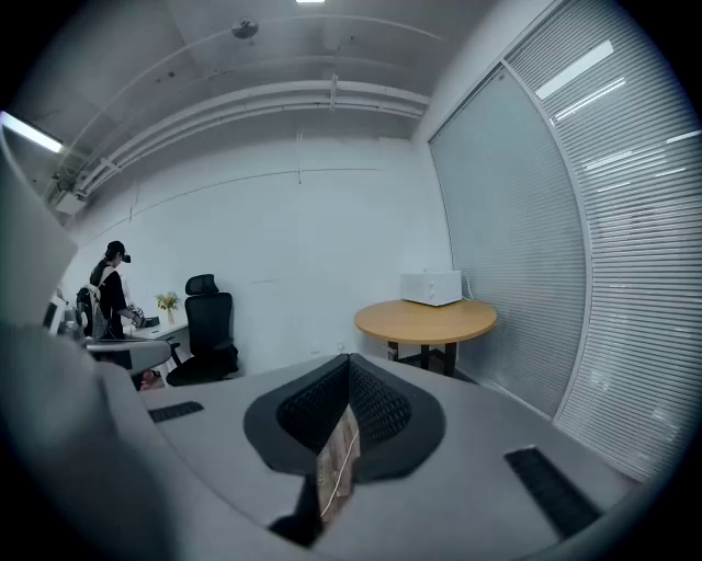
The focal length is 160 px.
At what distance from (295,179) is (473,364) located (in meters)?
2.446

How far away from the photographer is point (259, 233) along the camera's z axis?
1.379 meters

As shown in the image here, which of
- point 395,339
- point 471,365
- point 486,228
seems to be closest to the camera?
point 395,339

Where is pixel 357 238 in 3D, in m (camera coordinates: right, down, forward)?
(0.021, -0.386, 1.548)

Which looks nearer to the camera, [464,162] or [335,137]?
[464,162]

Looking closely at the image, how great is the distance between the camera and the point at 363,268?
156.1 centimetres

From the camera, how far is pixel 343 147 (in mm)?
1542

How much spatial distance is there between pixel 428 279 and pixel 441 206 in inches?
31.85

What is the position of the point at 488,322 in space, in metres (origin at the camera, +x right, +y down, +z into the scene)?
(0.703, 0.231, 0.718)

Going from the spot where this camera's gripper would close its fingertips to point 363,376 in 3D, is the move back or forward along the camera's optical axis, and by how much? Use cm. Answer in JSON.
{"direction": "back", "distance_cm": 1.9}

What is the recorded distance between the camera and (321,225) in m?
1.488

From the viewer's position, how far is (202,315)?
1.097 meters

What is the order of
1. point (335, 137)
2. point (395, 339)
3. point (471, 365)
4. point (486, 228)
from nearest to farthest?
point (395, 339) → point (486, 228) → point (471, 365) → point (335, 137)

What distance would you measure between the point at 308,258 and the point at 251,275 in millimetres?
550

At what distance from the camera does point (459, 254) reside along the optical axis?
1.345 metres

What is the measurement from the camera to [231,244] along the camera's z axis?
1330 millimetres

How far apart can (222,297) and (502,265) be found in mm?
2224

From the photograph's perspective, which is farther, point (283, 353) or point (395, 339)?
point (283, 353)

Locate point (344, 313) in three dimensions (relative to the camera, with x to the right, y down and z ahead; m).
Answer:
(-0.092, 0.329, 1.526)

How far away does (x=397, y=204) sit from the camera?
5.339 ft

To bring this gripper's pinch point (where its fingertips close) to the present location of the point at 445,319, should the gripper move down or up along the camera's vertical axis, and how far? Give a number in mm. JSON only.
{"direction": "down", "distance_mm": 184}

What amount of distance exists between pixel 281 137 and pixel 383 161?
1178mm

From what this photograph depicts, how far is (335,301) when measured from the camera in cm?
150.7

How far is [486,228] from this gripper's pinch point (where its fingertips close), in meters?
1.415

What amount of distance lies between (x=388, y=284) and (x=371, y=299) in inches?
9.14

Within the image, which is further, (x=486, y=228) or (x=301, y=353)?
(x=301, y=353)

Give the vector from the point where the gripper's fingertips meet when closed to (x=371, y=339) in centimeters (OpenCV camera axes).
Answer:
(17.1, 54.9, 148.3)
